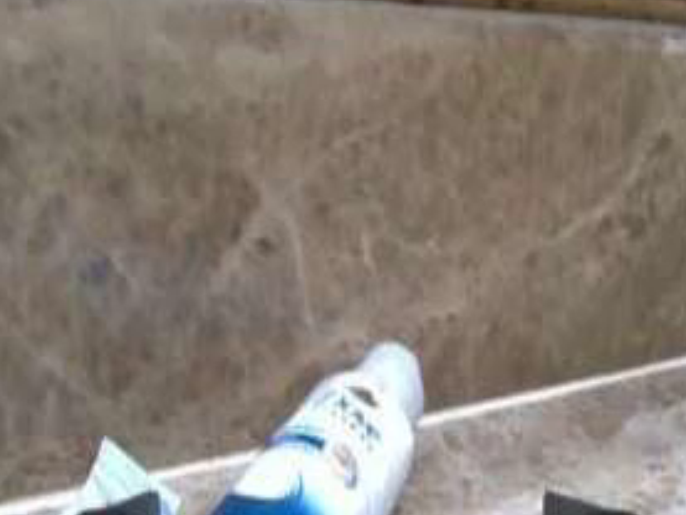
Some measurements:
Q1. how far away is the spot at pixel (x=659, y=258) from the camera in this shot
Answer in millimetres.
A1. approx. 379 mm

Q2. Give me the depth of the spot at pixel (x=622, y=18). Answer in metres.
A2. approx. 0.34 m

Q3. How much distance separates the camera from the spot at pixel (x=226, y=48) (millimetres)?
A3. approx. 248 mm

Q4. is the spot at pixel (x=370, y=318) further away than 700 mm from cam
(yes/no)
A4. no

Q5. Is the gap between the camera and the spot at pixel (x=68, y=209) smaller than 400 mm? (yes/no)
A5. yes

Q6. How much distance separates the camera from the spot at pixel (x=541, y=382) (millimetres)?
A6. approx. 358 mm

